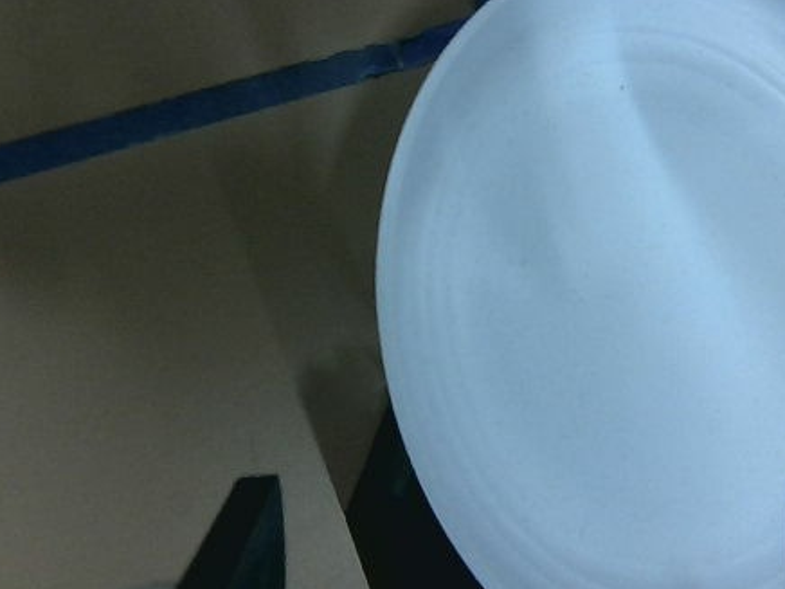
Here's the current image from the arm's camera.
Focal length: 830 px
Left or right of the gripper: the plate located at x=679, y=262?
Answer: Right.
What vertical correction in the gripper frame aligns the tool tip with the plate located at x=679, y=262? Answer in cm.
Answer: Up by 2.7cm.
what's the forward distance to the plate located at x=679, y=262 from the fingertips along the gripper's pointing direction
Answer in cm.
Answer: ~9.5cm.
